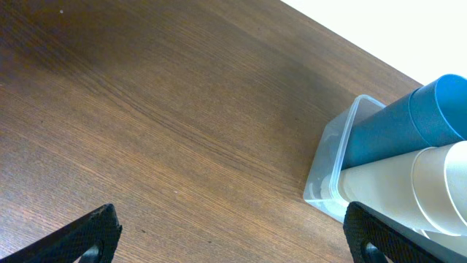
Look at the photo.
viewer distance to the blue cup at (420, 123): 267mm
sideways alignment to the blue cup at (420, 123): right 214mm
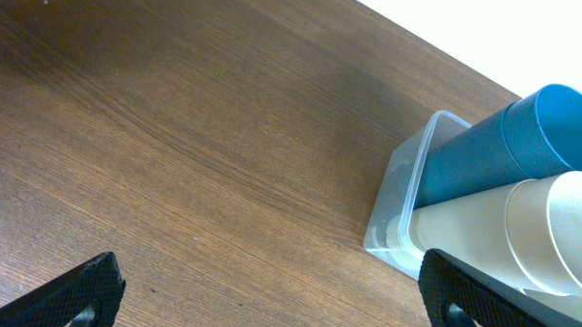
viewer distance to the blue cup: 266mm
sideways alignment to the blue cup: right 213mm
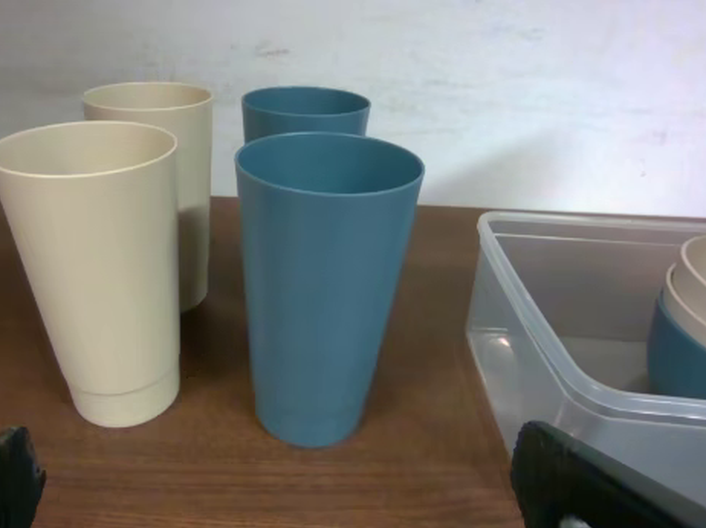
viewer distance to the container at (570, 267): 364mm
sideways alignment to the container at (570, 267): right 214mm
